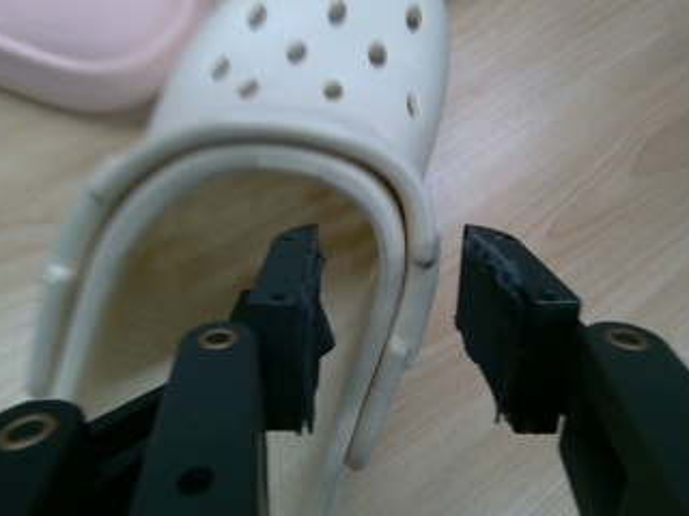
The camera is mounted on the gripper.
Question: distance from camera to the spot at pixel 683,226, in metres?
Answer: 0.217 metres.

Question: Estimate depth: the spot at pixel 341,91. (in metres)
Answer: 0.143 metres.

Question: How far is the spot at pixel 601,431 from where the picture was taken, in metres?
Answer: 0.068 metres.

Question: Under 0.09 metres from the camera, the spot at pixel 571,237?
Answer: No.

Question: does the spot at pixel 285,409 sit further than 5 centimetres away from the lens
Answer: Yes.

